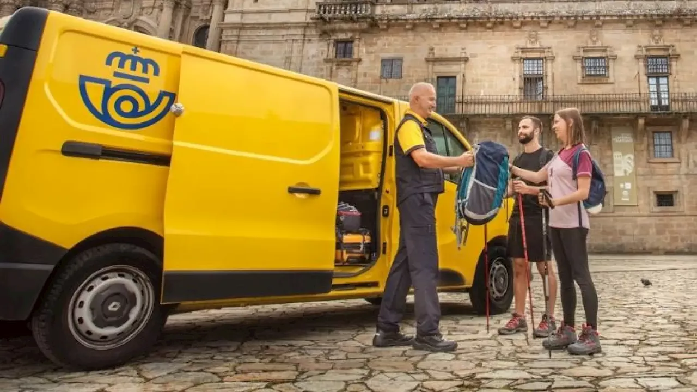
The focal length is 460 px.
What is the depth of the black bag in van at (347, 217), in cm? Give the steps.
Endpoints: (347, 202), (347, 232)
Physical size ~ 32.9 cm
Apparent size = 232 - 202 = 30 px
Distance = focal length * physical size / apparent size = 460 * 32.9 / 30 = 504.5 cm
